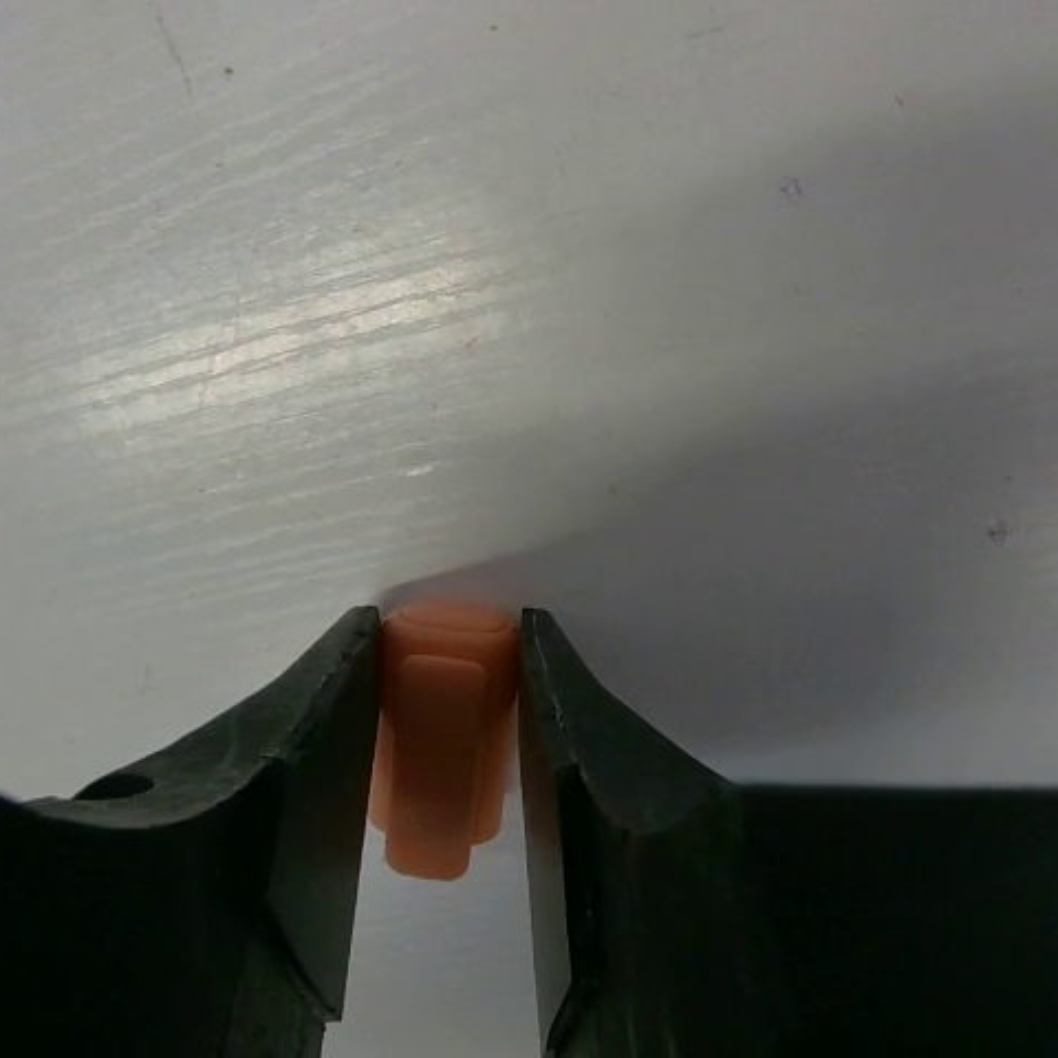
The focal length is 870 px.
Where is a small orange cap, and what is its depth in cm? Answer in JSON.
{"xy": [446, 750], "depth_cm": 13.4}
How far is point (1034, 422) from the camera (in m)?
0.130
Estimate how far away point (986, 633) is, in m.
0.139
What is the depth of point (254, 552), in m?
0.153
